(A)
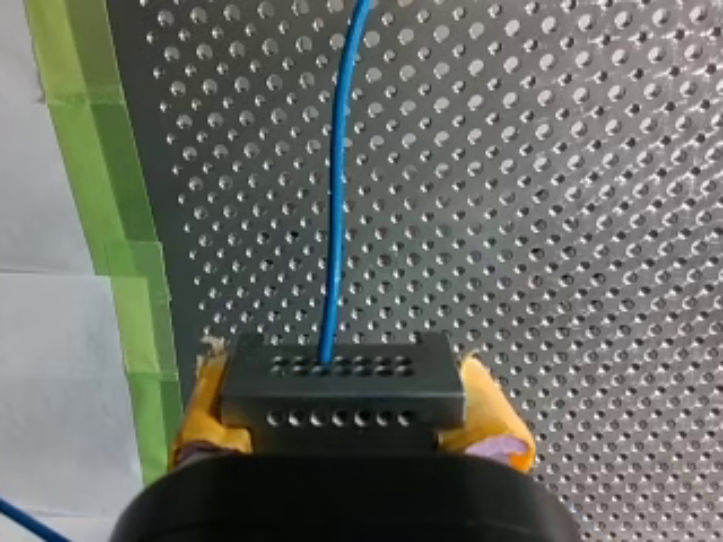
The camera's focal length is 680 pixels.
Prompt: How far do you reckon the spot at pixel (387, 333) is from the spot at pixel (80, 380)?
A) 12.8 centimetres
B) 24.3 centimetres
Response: B) 24.3 centimetres

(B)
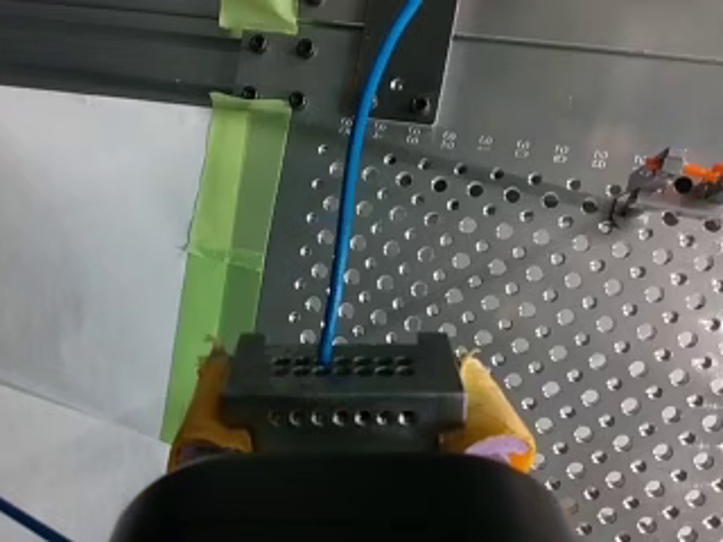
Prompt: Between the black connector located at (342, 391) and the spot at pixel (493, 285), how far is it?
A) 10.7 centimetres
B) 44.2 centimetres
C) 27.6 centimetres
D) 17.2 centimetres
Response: C) 27.6 centimetres

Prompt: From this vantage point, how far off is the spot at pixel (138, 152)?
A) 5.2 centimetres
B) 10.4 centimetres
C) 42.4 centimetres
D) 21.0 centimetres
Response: C) 42.4 centimetres

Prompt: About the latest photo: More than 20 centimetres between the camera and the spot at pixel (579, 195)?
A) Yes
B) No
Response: A) Yes

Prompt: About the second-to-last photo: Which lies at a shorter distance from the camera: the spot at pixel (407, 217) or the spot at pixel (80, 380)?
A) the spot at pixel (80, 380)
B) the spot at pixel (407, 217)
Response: B) the spot at pixel (407, 217)

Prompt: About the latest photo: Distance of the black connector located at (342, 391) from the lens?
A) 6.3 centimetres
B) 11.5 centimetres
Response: B) 11.5 centimetres

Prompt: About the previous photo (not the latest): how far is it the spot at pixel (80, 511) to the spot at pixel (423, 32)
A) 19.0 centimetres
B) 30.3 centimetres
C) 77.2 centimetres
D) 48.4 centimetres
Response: D) 48.4 centimetres

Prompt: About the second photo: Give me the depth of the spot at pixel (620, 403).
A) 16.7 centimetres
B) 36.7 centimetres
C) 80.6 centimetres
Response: B) 36.7 centimetres

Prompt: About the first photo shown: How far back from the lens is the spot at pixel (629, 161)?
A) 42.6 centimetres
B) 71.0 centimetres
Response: A) 42.6 centimetres

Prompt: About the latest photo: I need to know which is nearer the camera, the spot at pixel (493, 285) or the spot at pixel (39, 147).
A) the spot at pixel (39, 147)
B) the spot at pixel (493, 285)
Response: B) the spot at pixel (493, 285)

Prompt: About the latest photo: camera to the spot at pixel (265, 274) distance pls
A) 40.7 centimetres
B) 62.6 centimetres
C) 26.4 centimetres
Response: A) 40.7 centimetres

